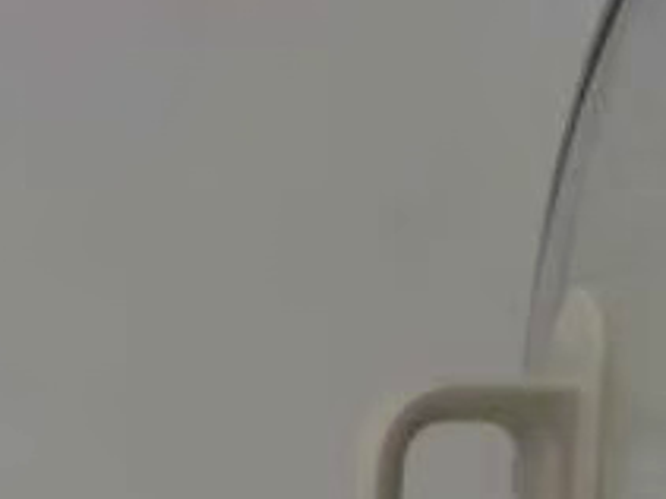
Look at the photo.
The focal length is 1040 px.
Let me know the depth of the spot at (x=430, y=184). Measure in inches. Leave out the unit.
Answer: 24.3
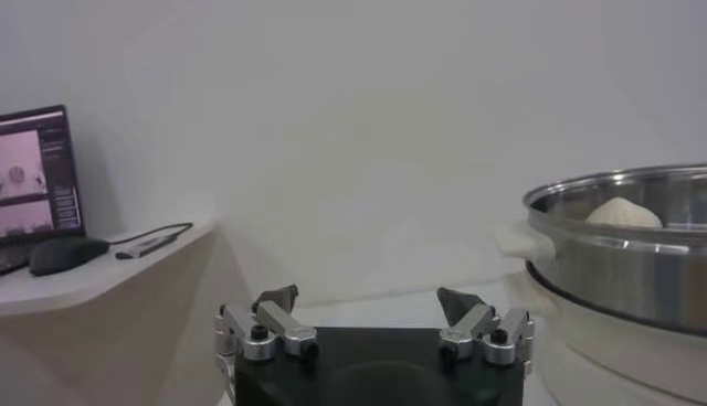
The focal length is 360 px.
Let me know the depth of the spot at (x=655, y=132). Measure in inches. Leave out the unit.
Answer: 25.1
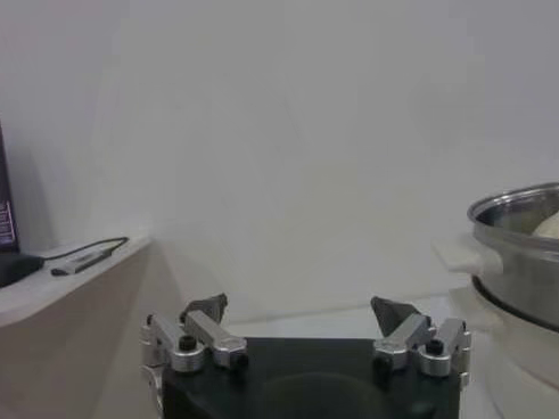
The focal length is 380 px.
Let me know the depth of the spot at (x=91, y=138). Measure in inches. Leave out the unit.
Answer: 28.7
